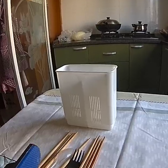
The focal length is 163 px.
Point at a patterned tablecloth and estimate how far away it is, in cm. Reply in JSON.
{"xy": [153, 138], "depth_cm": 37.7}
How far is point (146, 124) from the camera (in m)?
0.429
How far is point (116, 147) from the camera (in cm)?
35.9
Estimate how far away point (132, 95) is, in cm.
60.3
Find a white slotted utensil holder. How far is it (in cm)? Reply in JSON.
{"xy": [89, 96], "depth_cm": 38.3}
